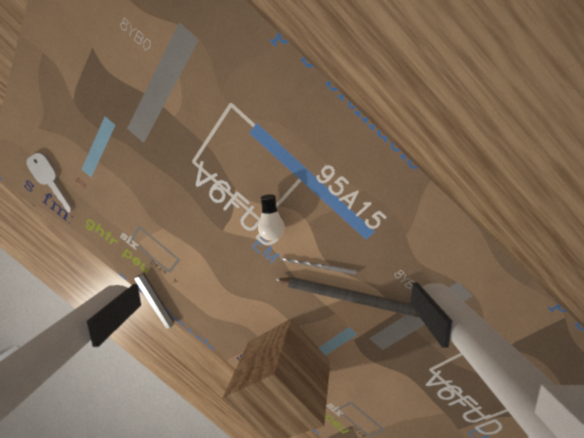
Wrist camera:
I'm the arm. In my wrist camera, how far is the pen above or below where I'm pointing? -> down by 6.3 centimeters
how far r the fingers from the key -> 27.2 centimeters
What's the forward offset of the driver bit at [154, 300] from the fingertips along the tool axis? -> 15.1 centimeters
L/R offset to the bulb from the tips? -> left by 1.2 centimeters
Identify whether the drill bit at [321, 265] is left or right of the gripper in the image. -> right
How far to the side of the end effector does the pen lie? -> right by 5.1 centimeters
